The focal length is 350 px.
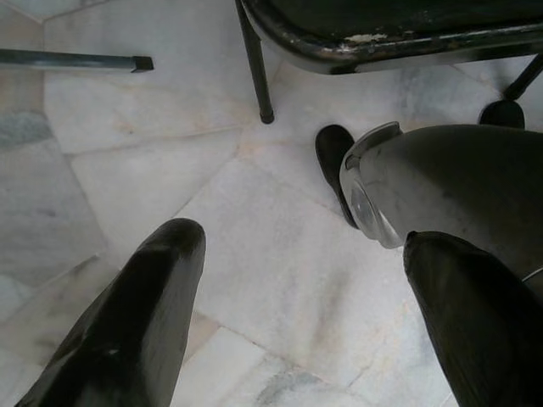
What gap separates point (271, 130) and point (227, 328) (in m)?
0.40

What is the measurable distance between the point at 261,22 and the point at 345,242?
496mm

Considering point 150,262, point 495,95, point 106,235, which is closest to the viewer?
point 150,262

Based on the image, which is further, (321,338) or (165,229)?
(321,338)

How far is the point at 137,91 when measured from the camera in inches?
24.15

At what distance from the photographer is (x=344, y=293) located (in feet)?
2.15

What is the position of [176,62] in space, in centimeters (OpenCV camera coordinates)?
(-17.2, -24.3, 59.9)

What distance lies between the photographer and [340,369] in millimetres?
686

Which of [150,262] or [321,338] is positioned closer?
[150,262]

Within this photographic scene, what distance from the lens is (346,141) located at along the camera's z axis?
1.915 ft

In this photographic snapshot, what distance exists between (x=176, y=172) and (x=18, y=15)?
379 mm

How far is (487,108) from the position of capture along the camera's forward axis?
0.59 m

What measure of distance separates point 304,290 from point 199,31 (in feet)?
1.64

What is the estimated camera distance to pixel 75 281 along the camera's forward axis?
27.34 inches

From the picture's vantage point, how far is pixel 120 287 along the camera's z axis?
0.212 ft

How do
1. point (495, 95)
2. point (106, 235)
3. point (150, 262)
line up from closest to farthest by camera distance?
point (150, 262), point (495, 95), point (106, 235)

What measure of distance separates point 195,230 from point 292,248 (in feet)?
1.83

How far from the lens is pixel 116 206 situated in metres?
0.66

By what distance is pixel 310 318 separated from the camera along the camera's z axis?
0.67m

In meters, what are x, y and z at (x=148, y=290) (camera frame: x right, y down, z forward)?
(-0.024, 0.017, 0.065)

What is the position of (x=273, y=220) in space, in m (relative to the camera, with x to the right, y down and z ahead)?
(-0.002, 0.034, 0.640)

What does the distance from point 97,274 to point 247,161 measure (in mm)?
381

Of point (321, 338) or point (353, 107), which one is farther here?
point (321, 338)
